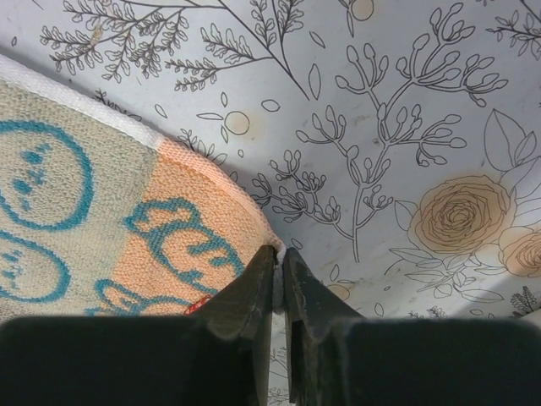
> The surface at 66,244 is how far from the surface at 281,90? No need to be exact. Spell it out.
five inches
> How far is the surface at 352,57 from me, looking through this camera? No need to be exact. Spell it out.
five inches
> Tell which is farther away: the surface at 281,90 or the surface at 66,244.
the surface at 66,244
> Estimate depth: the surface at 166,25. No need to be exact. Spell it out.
five inches
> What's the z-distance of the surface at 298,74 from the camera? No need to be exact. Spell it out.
five inches
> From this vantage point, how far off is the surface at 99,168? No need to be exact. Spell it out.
six inches
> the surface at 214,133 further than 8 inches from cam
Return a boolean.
false
